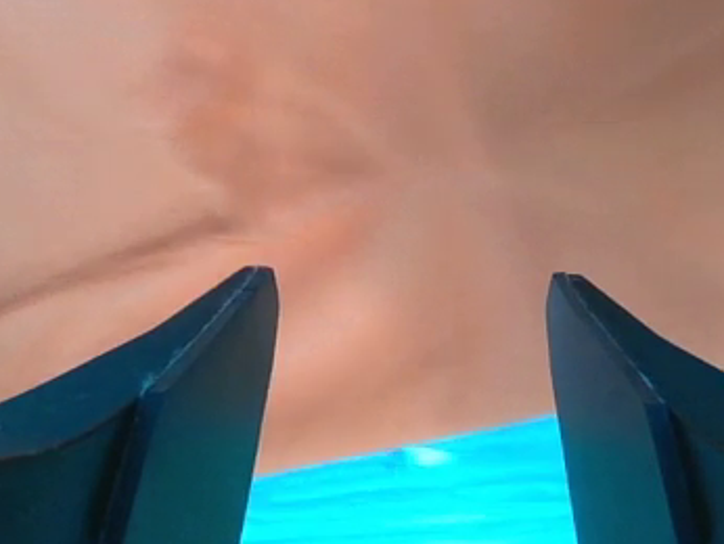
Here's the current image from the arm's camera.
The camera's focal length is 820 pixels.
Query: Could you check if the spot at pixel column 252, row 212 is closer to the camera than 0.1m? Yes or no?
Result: no
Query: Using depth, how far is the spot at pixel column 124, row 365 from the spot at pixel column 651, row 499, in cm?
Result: ~6.0cm
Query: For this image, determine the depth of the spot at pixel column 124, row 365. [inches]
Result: ~3.9in
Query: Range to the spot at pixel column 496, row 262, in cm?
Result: ~25.0cm
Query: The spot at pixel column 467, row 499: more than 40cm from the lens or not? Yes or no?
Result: no
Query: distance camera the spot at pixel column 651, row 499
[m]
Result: ~0.082m
